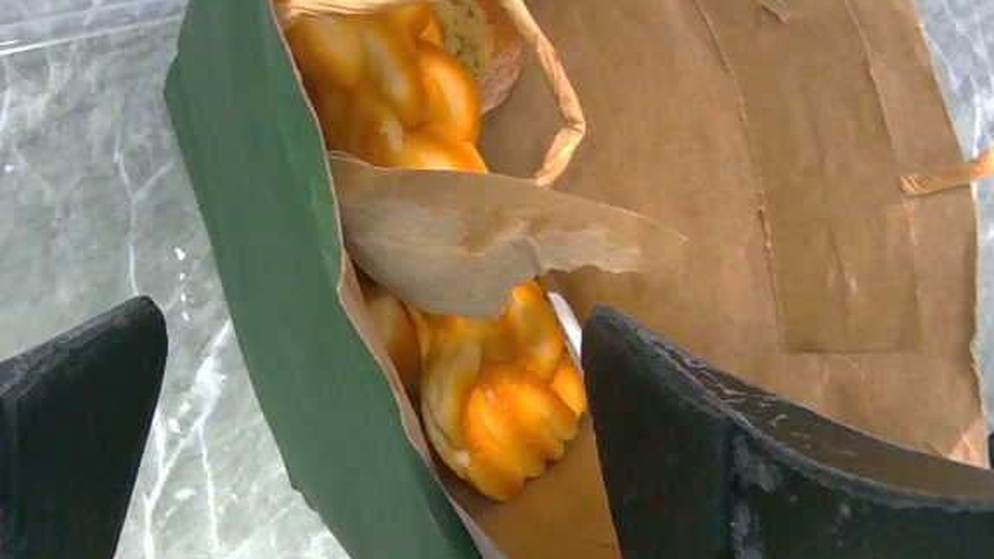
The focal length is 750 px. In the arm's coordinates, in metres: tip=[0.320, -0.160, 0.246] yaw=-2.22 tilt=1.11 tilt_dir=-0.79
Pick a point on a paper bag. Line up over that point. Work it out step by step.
Paper bag: pixel (724, 222)
Going straight down, the gripper lands at: (254, 348)
Offset right in the image ~ 0.124 m
Offset up in the image ~ 0.035 m
Image right, in the arm's axes = (cos(yaw), sin(yaw)) = (cos(-2.22), sin(-2.22)) = (-0.605, -0.797)
Image up, in the arm's axes = (-sin(yaw), cos(yaw)) = (0.797, -0.605)
Move = offset right * image right + offset up * image up = 0.124 * (-0.605, -0.797) + 0.035 * (0.797, -0.605) = (-0.047, -0.120) m
Target = tip + move = (0.320, -0.160) + (-0.047, -0.120) = (0.273, -0.280) m
Distance to move = sqrt((-0.047)**2 + (-0.120)**2) = 0.129 m
Lined up already (within 0.02 m)? 0.129 >= 0.02, so no
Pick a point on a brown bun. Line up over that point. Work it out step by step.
Brown bun: pixel (480, 35)
Going straight down, the gripper lands at: (254, 348)
Offset right in the image ~ 0.066 m
Offset up in the image ~ 0.114 m
Image right, in the arm's axes = (cos(yaw), sin(yaw)) = (cos(-2.22), sin(-2.22)) = (-0.605, -0.797)
Image up, in the arm's axes = (-sin(yaw), cos(yaw)) = (0.797, -0.605)
Move = offset right * image right + offset up * image up = 0.066 * (-0.605, -0.797) + 0.114 * (0.797, -0.605) = (0.051, -0.122) m
Target = tip + move = (0.320, -0.160) + (0.051, -0.122) = (0.371, -0.282) m
Distance to move = sqrt(0.051**2 + (-0.122)**2) = 0.132 m
Lined up already (within 0.02 m)? 0.132 >= 0.02, so no
